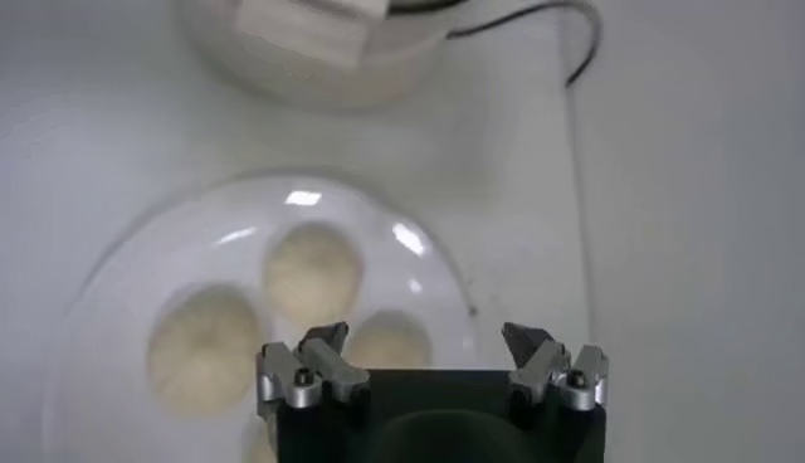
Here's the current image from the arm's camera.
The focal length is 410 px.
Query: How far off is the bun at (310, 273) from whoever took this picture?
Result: That's 13.5 in.
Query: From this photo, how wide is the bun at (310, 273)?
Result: It measures about 3.1 in.
